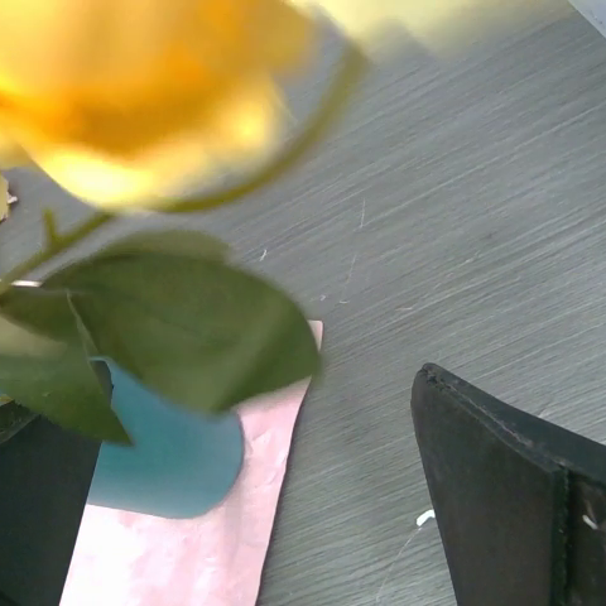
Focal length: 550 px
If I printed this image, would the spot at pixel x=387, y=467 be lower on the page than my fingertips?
yes
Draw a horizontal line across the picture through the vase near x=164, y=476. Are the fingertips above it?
yes
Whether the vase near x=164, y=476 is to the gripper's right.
no
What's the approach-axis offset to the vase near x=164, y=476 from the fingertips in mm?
52 mm
